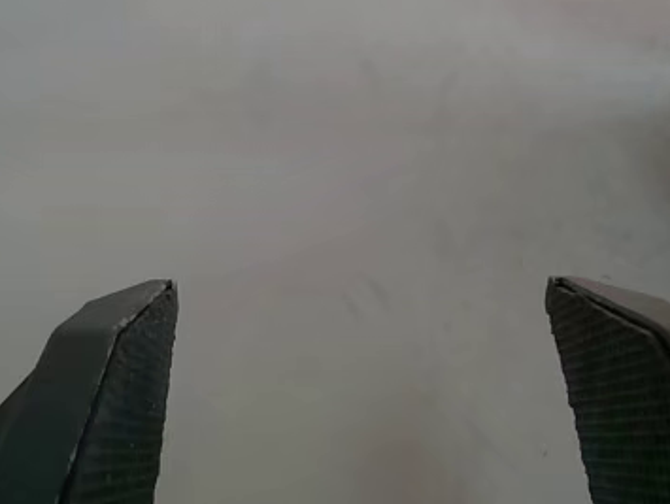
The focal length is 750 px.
Camera-to-pixel 627,59 range?
212 millimeters
Okay, pixel 461,95 versus pixel 652,497: which one's closer to the camera?
pixel 652,497
what is distance of pixel 87,414 to the camera
65 millimeters
From where this photo was taken, how far away is pixel 608,393?
89 millimeters
please estimate depth for pixel 278,76
208 millimeters
Depth estimate for pixel 148,331, please.
85 millimeters
How far apart are pixel 608,393 and pixel 87,414 in real space, point to point?
59 millimeters
